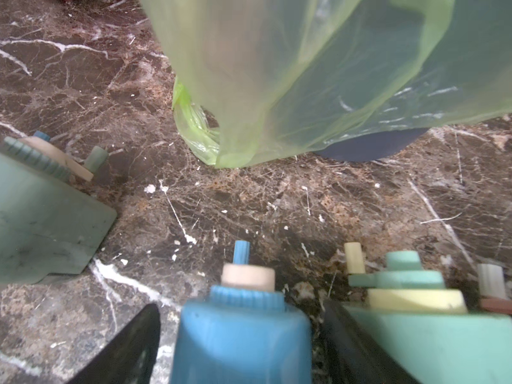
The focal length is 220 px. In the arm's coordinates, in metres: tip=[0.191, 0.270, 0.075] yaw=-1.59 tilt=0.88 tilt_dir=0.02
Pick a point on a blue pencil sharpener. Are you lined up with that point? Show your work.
Blue pencil sharpener: pixel (241, 335)
Spot straight below the gripper: (243, 313)
Offset right in the picture ≈ 0.001 m
Offset up in the picture ≈ -0.004 m
Picture right, in the arm's axes = (cos(yaw), sin(yaw)) = (cos(-1.59), sin(-1.59)) = (-0.019, -1.000)
Picture up, in the arm's axes = (-sin(yaw), cos(yaw)) = (1.000, -0.019)
Move = offset right × picture right + offset up × picture up = 0.001 × (-0.019, -1.000) + (-0.004) × (1.000, -0.019) = (-0.004, -0.001) m
Goal = tip + move = (0.191, 0.270) + (-0.004, -0.001) = (0.187, 0.269) m
Distance to move = √((-0.004)² + (-0.001)²) = 0.004 m
Lined up (within 0.02 m)? 0.004 < 0.02, so yes
